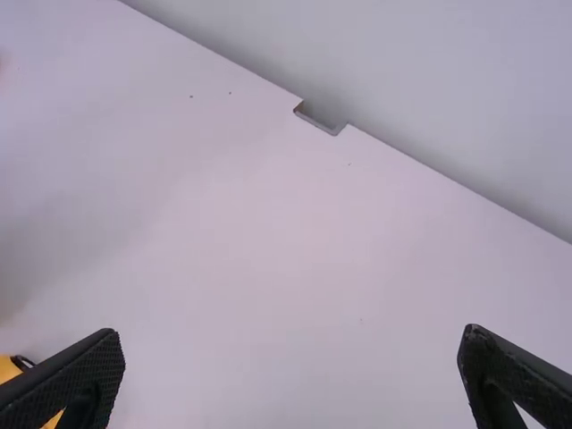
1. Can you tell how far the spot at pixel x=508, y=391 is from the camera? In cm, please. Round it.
7 centimeters.
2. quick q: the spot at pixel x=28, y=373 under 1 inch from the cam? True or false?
False.
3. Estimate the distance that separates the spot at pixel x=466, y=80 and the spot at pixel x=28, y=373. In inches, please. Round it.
15 inches.
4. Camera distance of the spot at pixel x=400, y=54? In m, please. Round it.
0.36 meters.
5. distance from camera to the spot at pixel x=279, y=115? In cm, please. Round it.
43 centimeters.
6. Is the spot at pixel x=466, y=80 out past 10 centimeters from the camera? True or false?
True.
